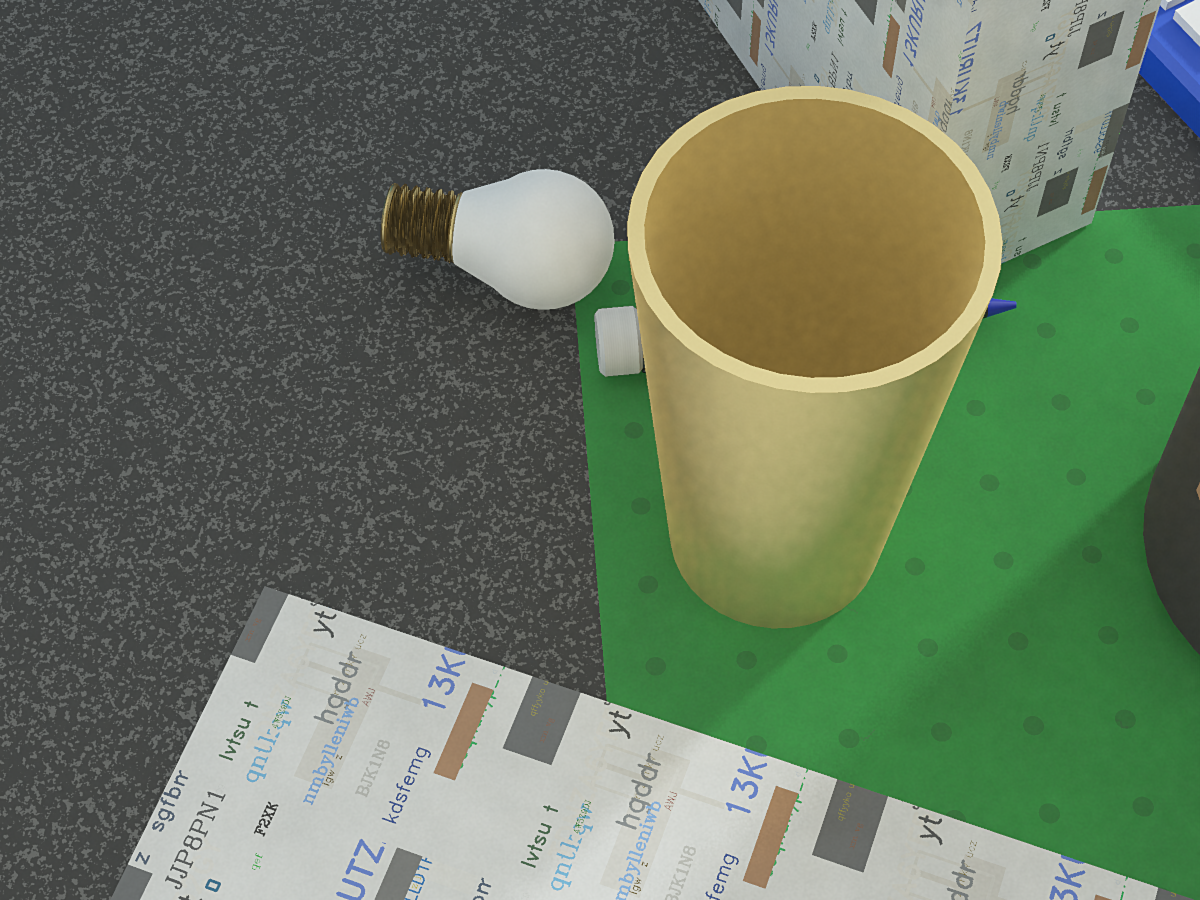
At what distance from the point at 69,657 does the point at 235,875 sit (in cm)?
6.3

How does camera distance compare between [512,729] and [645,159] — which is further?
[645,159]

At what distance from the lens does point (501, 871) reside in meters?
0.46

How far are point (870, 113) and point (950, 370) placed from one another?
51 mm

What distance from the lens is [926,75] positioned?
0.47 m

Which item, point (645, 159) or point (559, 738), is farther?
point (645, 159)

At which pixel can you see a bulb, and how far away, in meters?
(509, 234), 0.503 meters

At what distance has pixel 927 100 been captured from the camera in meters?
0.47

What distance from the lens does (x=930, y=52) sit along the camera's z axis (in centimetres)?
46.1

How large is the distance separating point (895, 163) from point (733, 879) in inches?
5.85

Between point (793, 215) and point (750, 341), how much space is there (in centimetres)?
3.9

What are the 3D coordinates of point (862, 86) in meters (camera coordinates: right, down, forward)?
(0.058, -0.081, 0.500)

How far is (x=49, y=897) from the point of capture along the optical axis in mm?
457

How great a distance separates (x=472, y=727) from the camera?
0.47 metres

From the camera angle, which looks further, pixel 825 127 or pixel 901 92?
pixel 901 92

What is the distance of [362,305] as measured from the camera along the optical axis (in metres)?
0.53

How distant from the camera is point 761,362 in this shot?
478 millimetres

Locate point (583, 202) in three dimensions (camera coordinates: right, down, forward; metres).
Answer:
(-0.004, -0.056, 0.506)
